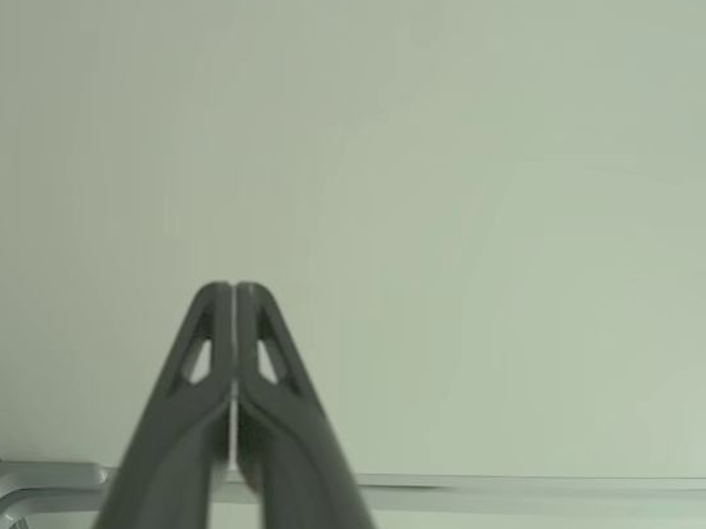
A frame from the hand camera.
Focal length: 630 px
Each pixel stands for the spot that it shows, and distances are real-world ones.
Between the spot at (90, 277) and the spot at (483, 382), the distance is 484 millimeters.
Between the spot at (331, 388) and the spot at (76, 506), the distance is 452 millimeters.
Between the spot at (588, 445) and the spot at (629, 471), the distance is 80 millimeters.
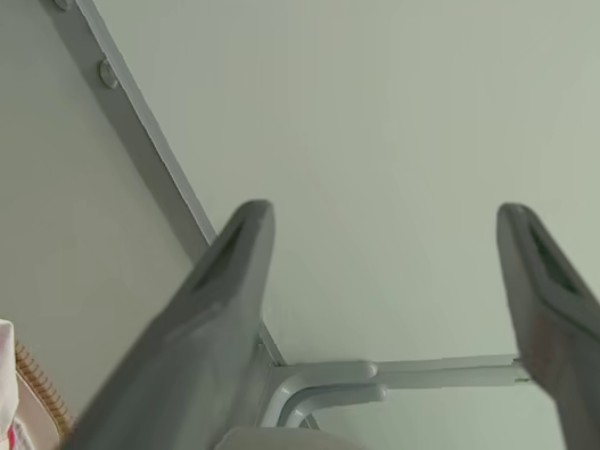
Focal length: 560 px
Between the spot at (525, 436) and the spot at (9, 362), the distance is 884 millimeters.
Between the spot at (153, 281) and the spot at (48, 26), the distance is 355 millimeters.
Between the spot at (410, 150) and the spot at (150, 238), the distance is 392 millimeters.
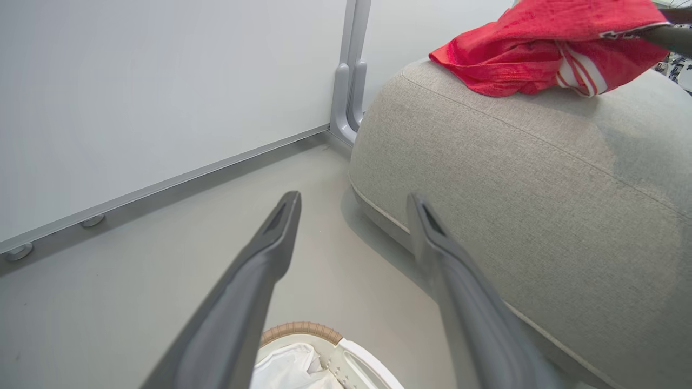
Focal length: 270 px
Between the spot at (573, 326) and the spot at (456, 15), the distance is 958 millimeters.
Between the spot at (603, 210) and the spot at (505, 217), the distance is 90 millimeters.
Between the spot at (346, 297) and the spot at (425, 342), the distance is 146 millimeters.
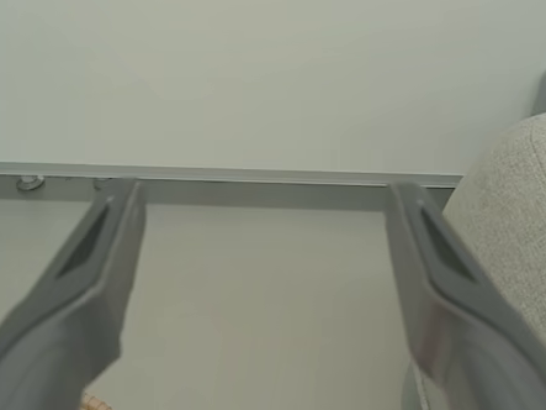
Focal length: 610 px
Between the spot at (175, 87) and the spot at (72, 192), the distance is 262 millimeters.
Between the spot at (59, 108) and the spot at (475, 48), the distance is 485 millimeters.
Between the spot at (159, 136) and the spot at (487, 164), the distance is 432 millimeters.
